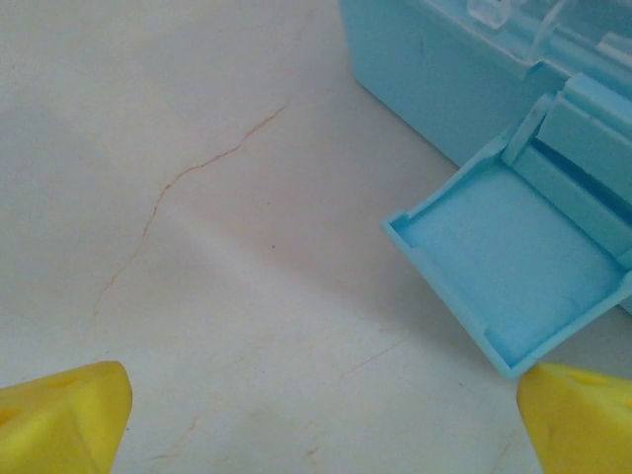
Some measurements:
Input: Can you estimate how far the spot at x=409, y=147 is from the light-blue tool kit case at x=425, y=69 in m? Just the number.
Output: 0.040
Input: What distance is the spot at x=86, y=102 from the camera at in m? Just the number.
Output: 0.221
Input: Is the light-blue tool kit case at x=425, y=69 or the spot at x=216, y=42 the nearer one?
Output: light-blue tool kit case at x=425, y=69
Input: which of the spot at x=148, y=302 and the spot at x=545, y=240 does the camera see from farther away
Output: spot at x=148, y=302
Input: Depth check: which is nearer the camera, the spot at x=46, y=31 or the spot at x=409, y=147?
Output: spot at x=409, y=147
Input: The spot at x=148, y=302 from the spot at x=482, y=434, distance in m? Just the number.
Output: 0.129
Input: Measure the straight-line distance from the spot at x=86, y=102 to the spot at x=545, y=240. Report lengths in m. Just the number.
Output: 0.240
